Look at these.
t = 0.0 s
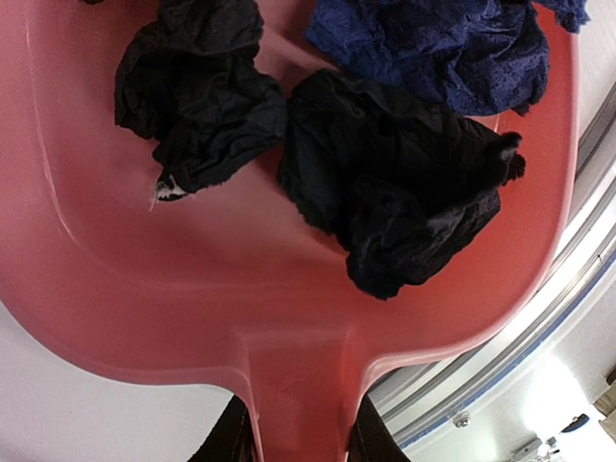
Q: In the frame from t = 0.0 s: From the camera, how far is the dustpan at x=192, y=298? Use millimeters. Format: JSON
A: {"value_mm": 83}
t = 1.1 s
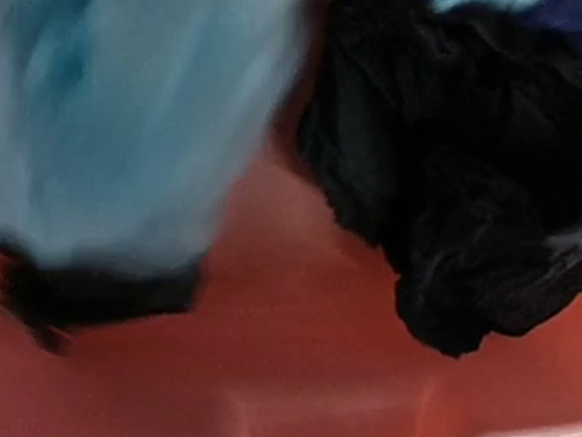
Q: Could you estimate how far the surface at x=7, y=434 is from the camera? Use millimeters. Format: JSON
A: {"value_mm": 64}
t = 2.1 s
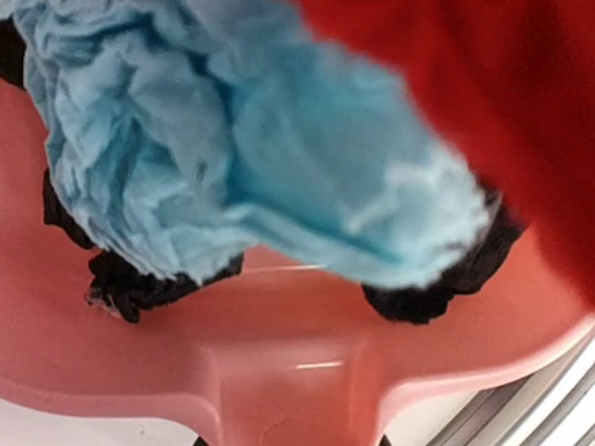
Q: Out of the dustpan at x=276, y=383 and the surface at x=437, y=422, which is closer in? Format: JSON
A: {"value": "dustpan at x=276, y=383"}
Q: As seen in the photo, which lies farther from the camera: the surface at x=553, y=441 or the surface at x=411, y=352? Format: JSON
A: {"value": "surface at x=553, y=441"}
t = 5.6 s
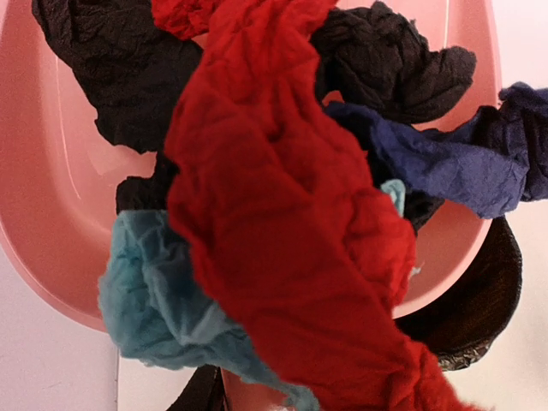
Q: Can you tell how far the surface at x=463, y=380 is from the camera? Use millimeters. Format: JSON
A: {"value_mm": 339}
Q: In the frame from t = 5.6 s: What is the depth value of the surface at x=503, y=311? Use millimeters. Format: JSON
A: {"value_mm": 158}
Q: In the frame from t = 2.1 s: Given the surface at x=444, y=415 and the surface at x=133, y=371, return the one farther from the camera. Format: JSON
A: {"value": "surface at x=444, y=415"}
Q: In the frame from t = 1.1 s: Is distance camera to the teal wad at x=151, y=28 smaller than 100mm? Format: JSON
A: {"value": true}
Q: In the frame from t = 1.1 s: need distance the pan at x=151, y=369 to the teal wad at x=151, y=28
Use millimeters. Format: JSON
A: {"value_mm": 47}
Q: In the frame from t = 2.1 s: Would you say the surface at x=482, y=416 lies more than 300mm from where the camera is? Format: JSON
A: {"value": false}
